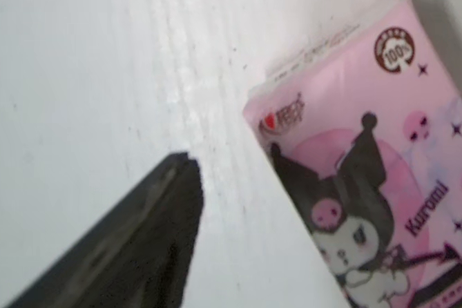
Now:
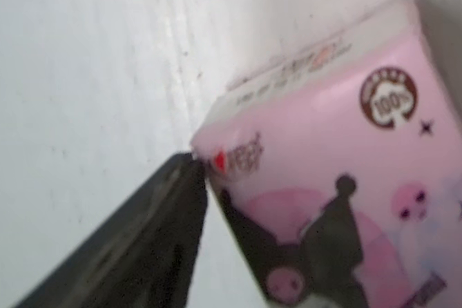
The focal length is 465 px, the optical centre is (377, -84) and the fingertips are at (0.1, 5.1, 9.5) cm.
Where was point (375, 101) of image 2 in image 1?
[385, 53]
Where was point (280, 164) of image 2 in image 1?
[318, 113]
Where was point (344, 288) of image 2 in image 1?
[372, 206]
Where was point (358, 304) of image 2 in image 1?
[385, 217]
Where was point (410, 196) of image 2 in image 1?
[416, 122]
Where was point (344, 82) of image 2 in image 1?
[361, 44]
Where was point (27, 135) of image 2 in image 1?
[110, 118]
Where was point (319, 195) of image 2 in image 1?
[350, 132]
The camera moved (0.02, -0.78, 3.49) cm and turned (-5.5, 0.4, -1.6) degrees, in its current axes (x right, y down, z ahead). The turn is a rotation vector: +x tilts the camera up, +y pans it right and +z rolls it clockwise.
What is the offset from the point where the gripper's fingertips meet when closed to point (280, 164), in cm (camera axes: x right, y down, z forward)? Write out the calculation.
Match in image 1: (318, 113)
Lens distortion: small
Without the rotation = (318, 113) rotated by (5.5, -0.4, 1.6) degrees = (312, 61)
Disparity in y = 61 - 164 = -103 px
Pixels from centre = 61 - (-84) = 145 px
Depth = (focal length × move down - pixels from centre × move ahead) / disparity = (465 × (-0.78) - 145 × 3.49) / (-103) = (-362.7 - 506.05) / (-103) = -868.75 / (-103) = 8.4 cm
Right of the camera ≈ -1.8 cm
Down from the camera ≈ 4.2 cm
Offset = (right, down, depth) - fingertips = (-1.8, 4.2, 8.4) - (0.1, 5.1, 9.5) = (-1.9, -0.9, -1.1) cm
Would closing now pinch that exact spot? maybe
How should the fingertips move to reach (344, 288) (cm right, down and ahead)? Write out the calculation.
Match in image 1: (372, 206)
Lens distortion: small
Without the rotation = (372, 206) rotated by (5.5, -0.4, 1.6) degrees = (362, 147)
Disparity in y = 147 - 288 = -141 px
Pixels from centre = 147 - (-84) = 231 px
Depth = (focal length × move down - pixels from centre × move ahead) / disparity = (465 × (-0.78) - 231 × 3.49) / (-141) = (-362.7 - 806.19) / (-141) = -1168.89 / (-141) = 8.3 cm
Right of the camera ≈ -0.6 cm
Down from the camera ≈ 6.2 cm
Offset = (right, down, depth) - fingertips = (-0.6, 6.2, 8.3) - (0.1, 5.1, 9.5) = (-0.7, 1.1, -1.2) cm
Would closing now pinch that exact spot? yes
